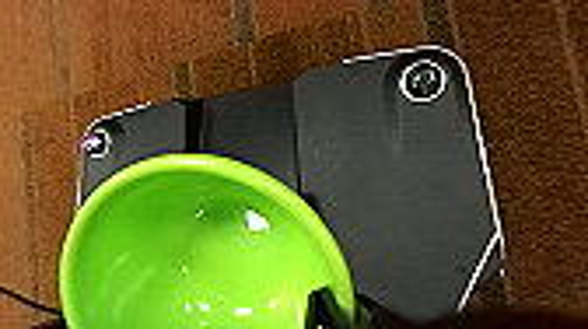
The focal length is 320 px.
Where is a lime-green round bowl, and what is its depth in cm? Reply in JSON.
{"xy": [201, 250], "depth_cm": 16.1}
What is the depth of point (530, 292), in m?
0.596
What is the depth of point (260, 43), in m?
0.775
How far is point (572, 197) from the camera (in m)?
0.585
